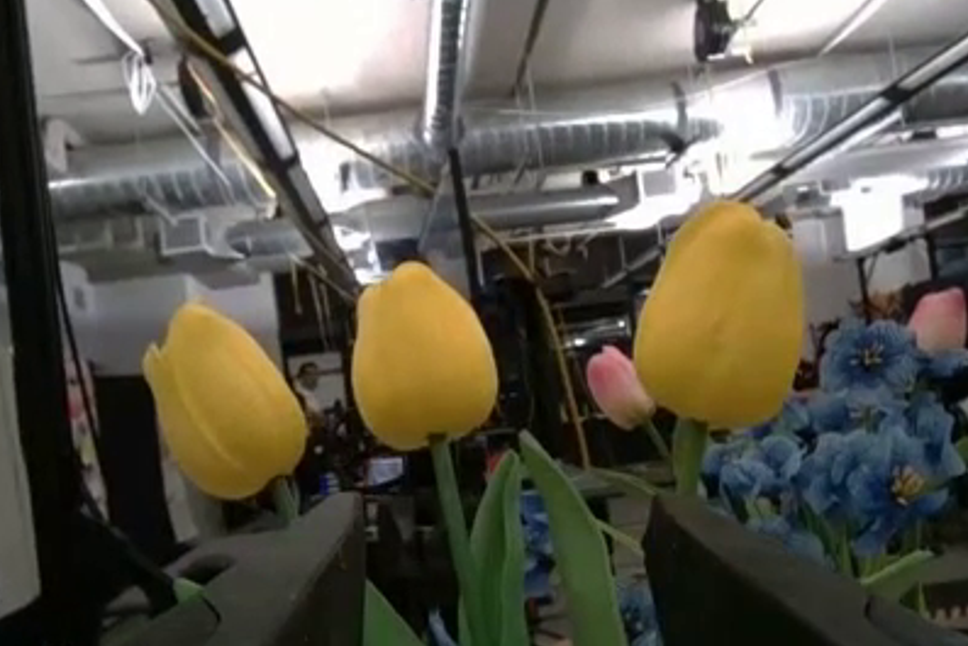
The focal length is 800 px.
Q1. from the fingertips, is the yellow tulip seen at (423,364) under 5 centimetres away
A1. no

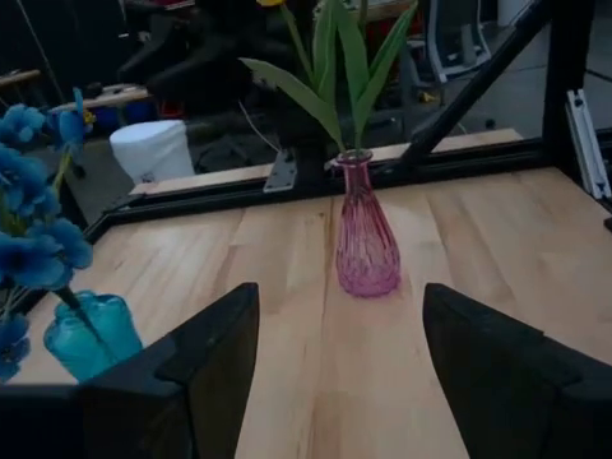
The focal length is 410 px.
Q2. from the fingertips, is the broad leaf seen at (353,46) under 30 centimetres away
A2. yes

